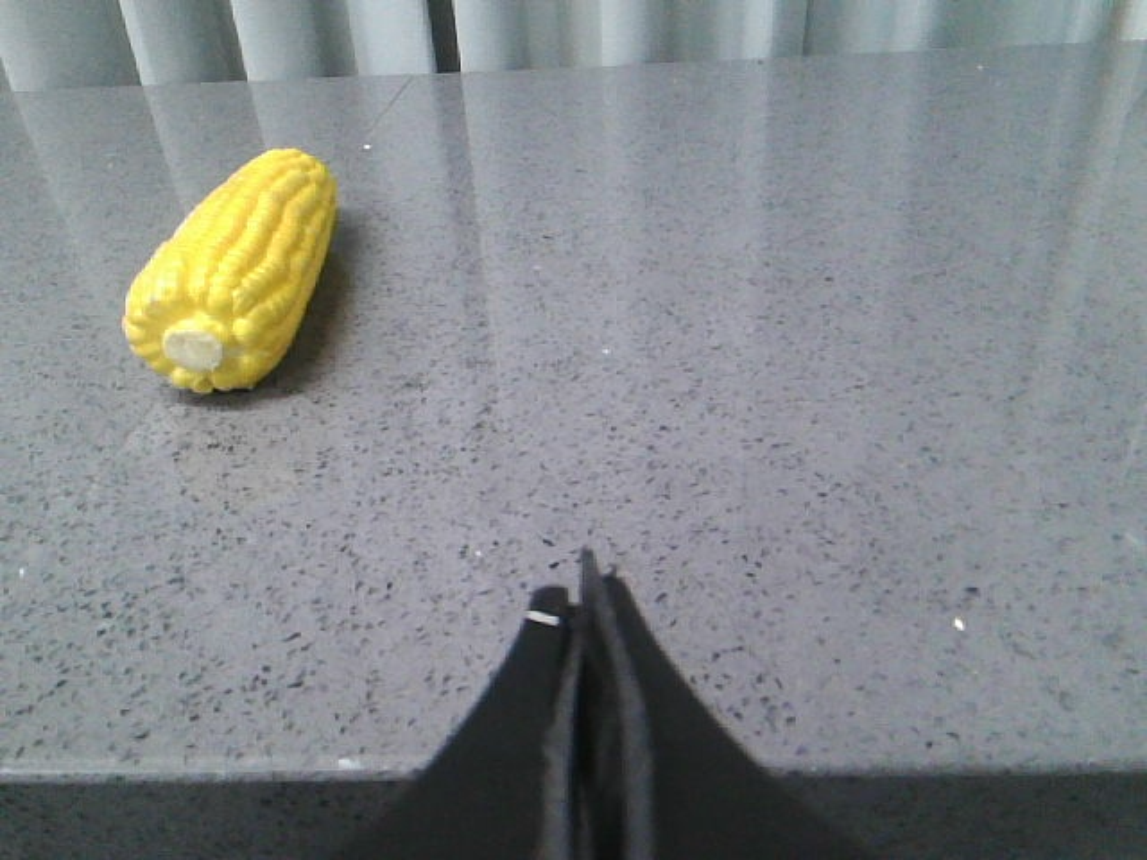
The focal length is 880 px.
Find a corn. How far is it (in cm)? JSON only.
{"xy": [217, 303], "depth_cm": 26.7}
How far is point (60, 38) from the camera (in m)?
0.713
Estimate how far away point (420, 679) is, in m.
0.188
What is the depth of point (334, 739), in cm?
17.6
